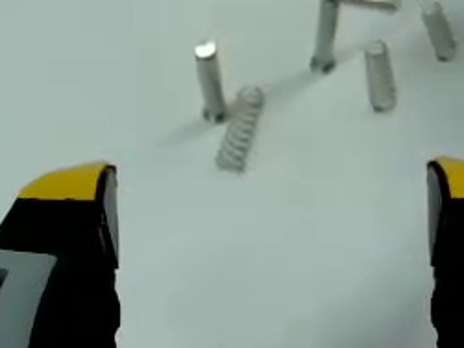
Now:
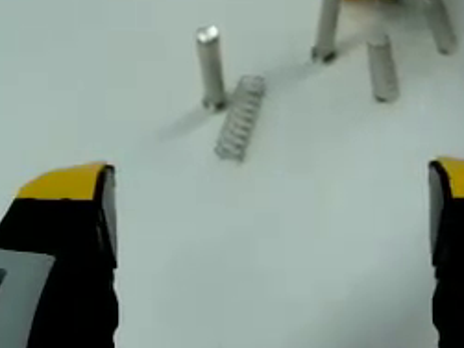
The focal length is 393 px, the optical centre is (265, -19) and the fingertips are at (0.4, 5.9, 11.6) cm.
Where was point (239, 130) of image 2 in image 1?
[238, 142]
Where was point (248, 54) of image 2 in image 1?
[247, 66]
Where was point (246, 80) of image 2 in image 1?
[246, 92]
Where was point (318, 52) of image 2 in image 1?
[317, 62]
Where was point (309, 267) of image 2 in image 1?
[307, 272]
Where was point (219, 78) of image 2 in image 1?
[218, 91]
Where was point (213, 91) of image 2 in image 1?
[213, 103]
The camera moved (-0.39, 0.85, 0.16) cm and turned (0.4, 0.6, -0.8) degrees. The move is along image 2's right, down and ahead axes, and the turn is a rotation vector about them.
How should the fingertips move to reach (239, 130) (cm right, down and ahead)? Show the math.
In image 1: (238, 142)
Lens distortion: too large to triangulate
Depth ≈ 21.1 cm
Right of the camera ≈ -1.5 cm
Down from the camera ≈ 8.4 cm
From the fingertips = (right, down, depth) − fingertips = (-1.5, 8.4, 21.1) − (0.4, 5.9, 11.6) = (-1.9, 2.5, 9.5) cm
If I closed now, would that point be between the fingertips? no
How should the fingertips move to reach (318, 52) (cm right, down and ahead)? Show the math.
In image 1: (317, 62)
Lens distortion: small
Without the rotation = (317, 62) rotated by (-0.4, -0.6, 0.8) degrees = (312, 65)
Parallax in y = 65 − 52 = 13 px
Pixels from centre = 65 − (-19) = 84 px
Depth = (focal length × move down − pixels from centre × move ahead) ÷ parallax = (393 × 0.85 − 84 × 0.16) ÷ 13 = (334.05 − 13.44) ÷ 13 = 320.61 ÷ 13 = 24.7 cm
Right of the camera = (x − centre x) × depth ÷ focal length = (318 − 265) × 24.7 ÷ 393 = 3.3 cm
Down from the camera = (y − centre y) × depth ÷ focal length = (52 − (-19)) × 24.7 ÷ 393 = 4.5 cm
From the fingertips = (right, down, depth) − fingertips = (3.3, 4.5, 24.7) − (0.4, 5.9, 11.6) = (2.9, -1.4, 13.1) cm
If I closed now, would that point be between the fingertips? no
